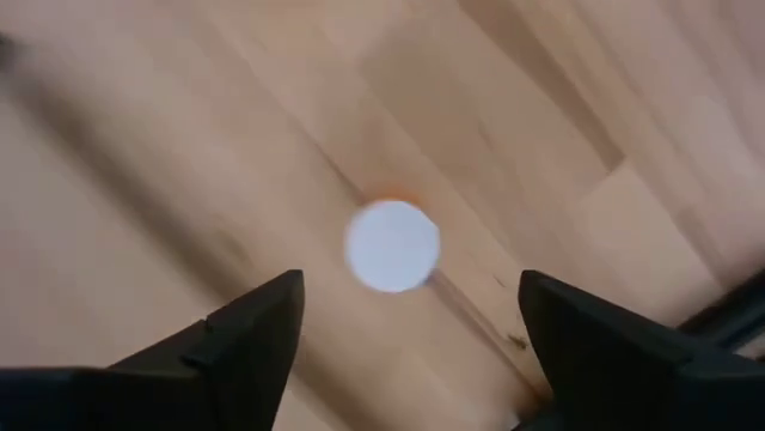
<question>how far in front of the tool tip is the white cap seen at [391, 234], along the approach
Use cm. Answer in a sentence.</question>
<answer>To be level with the white cap seen at [391, 234], the gripper must still advance 8 cm.</answer>
